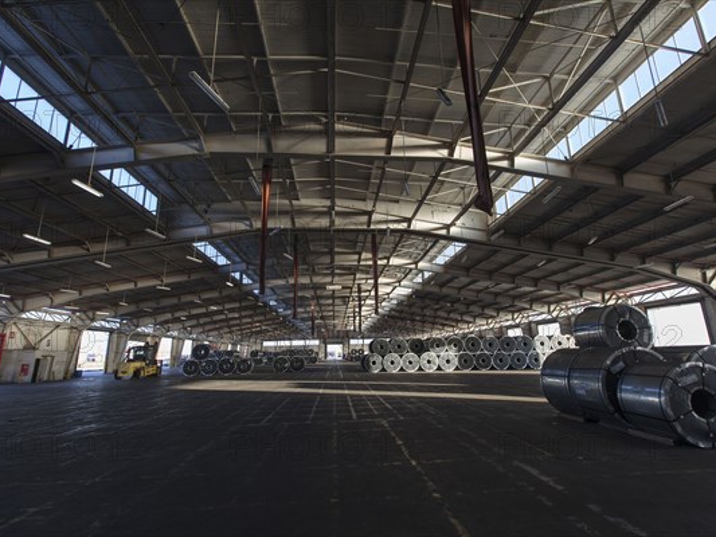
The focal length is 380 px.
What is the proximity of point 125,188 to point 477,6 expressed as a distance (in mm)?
14296

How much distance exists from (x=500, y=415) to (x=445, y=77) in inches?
371

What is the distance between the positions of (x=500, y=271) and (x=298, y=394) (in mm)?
18307

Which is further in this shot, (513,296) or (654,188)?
(513,296)

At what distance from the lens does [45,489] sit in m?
4.77

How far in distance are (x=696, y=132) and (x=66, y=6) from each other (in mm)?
16740

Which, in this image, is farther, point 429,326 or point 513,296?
point 429,326

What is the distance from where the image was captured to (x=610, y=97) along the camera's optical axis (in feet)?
37.2

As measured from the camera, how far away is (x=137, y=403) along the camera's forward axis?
45.1 feet

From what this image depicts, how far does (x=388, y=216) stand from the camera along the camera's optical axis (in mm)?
19986

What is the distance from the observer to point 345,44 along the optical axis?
33.0ft

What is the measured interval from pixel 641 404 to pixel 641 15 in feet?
24.8

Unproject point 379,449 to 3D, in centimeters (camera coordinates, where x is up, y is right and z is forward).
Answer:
(-302, 36, 632)

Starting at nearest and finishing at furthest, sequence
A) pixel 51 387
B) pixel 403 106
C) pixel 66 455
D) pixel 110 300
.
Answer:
pixel 66 455 → pixel 403 106 → pixel 51 387 → pixel 110 300

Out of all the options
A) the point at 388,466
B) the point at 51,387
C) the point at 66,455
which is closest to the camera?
the point at 388,466

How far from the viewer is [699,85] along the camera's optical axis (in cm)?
945

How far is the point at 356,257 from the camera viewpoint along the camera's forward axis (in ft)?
91.2

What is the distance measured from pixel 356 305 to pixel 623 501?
145 ft

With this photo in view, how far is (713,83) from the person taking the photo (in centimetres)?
939

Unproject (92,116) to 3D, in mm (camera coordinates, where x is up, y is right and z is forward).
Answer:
(4801, -8372, 12008)

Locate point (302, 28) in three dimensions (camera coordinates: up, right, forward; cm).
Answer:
(602, -138, 952)

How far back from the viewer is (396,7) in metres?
8.97

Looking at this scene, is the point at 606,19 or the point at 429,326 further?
the point at 429,326
